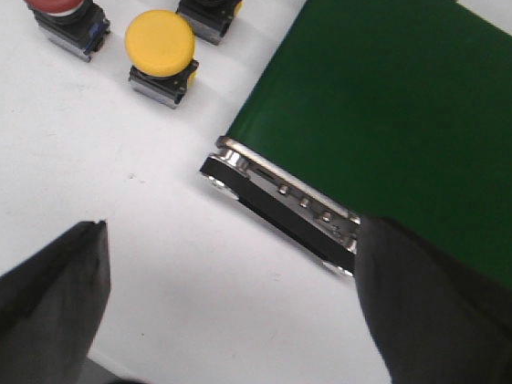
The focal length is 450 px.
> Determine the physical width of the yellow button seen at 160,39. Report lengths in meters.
Around 0.037m across.
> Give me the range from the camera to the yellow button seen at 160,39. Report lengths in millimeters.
Depth: 244mm.
